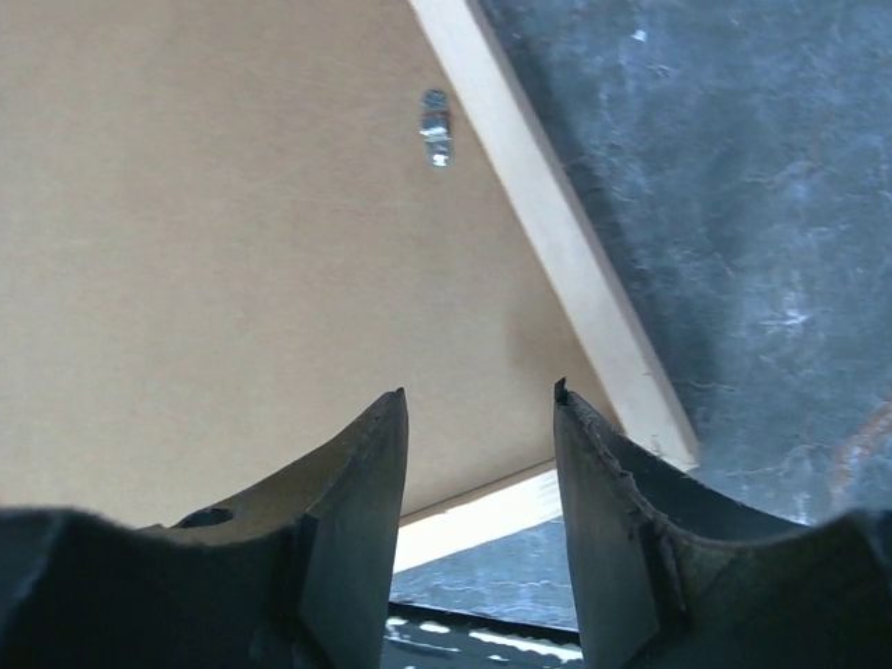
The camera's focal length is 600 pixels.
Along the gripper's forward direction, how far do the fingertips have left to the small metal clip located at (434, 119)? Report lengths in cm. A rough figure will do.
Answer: about 9 centimetres
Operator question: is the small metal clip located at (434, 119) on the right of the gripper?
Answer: no
